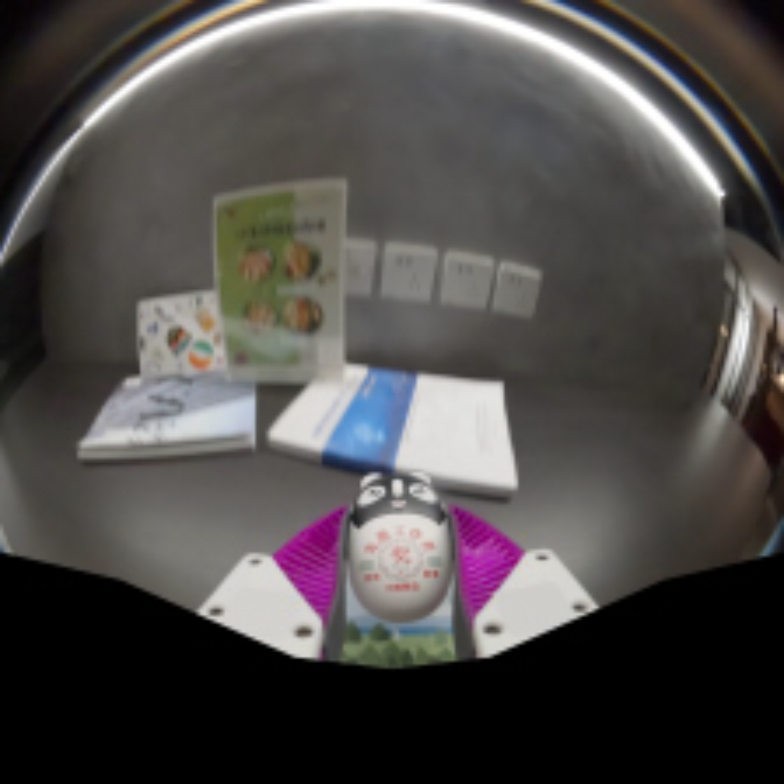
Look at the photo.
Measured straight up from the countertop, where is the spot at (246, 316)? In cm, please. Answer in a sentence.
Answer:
Its height is 12.2 cm.
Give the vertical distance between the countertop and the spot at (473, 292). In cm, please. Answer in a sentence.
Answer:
Its height is 17.3 cm.
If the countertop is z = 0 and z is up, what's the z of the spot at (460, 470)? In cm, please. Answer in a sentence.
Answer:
It's 2.0 cm up.
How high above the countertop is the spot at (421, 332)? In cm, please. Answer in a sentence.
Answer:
Its height is 8.7 cm.
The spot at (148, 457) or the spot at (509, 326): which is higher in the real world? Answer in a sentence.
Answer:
The spot at (509, 326) is higher.
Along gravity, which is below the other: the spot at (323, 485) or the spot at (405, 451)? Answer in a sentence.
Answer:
It's the spot at (323, 485).
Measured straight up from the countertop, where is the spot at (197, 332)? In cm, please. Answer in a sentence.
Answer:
It's 8.1 cm up.
